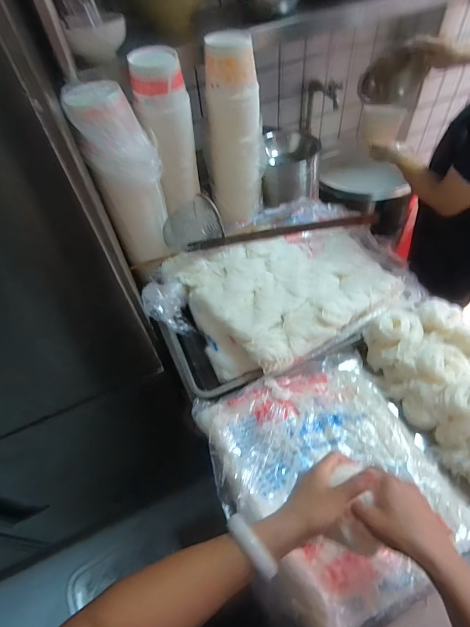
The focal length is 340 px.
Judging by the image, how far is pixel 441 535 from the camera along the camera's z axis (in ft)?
1.111

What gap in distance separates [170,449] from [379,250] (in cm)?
95.3

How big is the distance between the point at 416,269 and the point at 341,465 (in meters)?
0.844

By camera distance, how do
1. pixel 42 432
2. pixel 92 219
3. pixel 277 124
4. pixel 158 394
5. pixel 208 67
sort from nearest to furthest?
1. pixel 92 219
2. pixel 208 67
3. pixel 42 432
4. pixel 158 394
5. pixel 277 124

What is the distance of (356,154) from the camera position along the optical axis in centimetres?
129.9

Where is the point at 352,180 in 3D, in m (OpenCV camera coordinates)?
(0.469, -0.530, 1.350)

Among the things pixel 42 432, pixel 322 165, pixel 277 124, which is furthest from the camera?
pixel 322 165

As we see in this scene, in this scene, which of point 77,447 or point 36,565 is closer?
point 77,447

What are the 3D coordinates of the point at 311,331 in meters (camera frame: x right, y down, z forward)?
(0.153, 0.036, 0.674)

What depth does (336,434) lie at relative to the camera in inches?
23.95

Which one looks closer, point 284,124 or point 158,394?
point 158,394

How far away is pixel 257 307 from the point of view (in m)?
0.725

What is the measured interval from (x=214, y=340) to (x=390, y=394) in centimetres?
37.9

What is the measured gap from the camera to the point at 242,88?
0.716 m

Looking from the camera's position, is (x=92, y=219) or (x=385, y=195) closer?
(x=92, y=219)

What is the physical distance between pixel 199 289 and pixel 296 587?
1.874 ft

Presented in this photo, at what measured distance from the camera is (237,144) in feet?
2.681

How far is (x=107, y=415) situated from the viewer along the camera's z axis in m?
0.992

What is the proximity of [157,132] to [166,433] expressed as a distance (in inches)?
37.01

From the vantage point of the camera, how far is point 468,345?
641 millimetres

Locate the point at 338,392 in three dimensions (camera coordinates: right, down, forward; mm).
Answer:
(202, 154, 657)

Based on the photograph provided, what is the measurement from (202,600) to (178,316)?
527 mm

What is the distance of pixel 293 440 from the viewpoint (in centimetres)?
59.9
